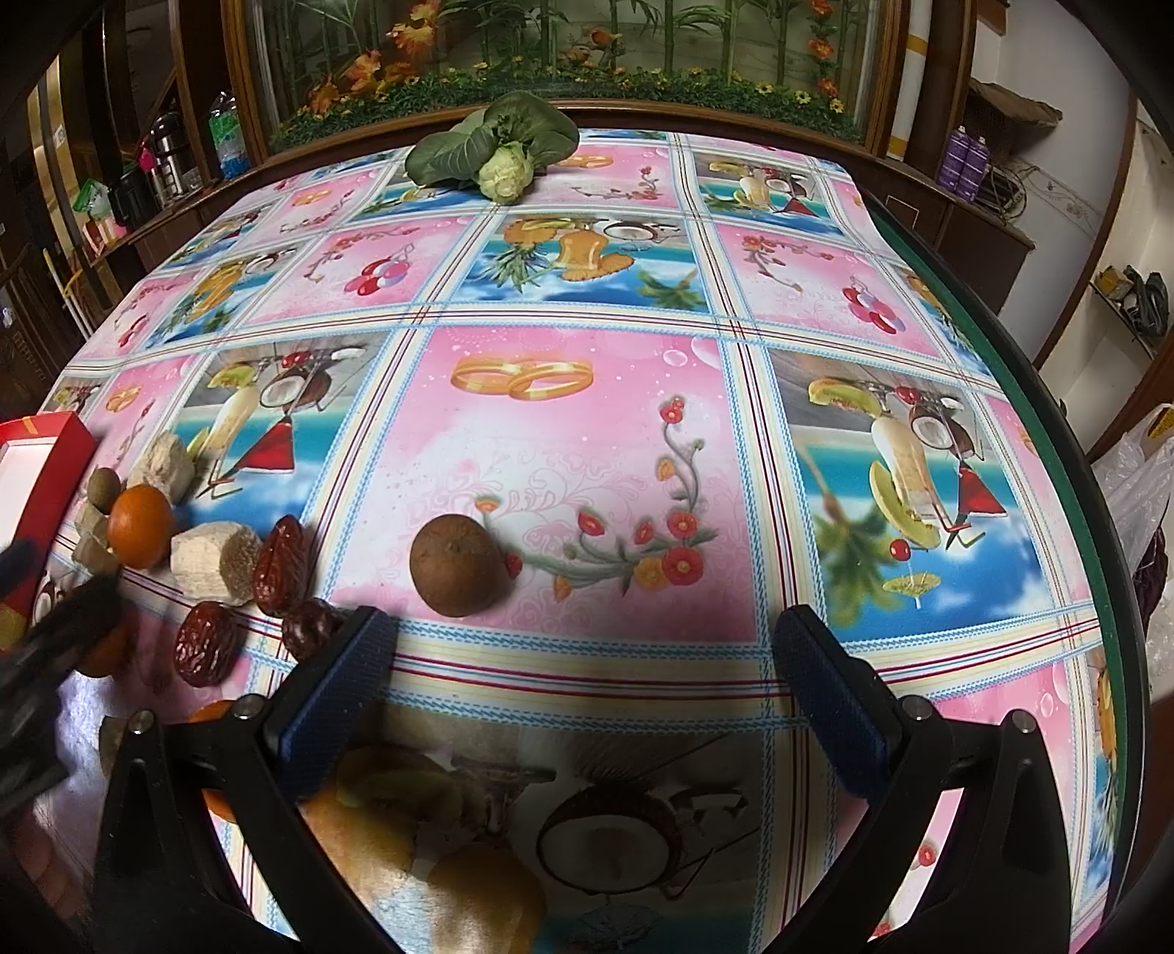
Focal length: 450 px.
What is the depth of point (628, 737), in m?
0.095
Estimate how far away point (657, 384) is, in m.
0.162
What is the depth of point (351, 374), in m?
0.168
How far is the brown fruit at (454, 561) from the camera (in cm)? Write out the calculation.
Actual span: about 2.4 cm
Edge pixels: (438, 517), (473, 612)
Span in the image = sqrt((473 - 438)^2 + (612 - 517)^2) = 101 px
Depth = focal length * actual span / span in the image = 450 * 2.4 / 101 = 10.7 cm
